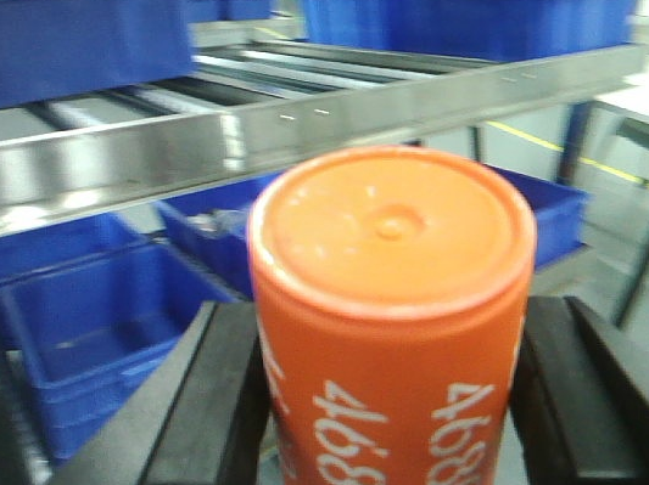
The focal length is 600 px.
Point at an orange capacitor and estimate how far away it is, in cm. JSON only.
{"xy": [392, 319], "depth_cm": 7.7}
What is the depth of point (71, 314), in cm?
130.8
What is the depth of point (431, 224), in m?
0.092
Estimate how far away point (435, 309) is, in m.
0.078
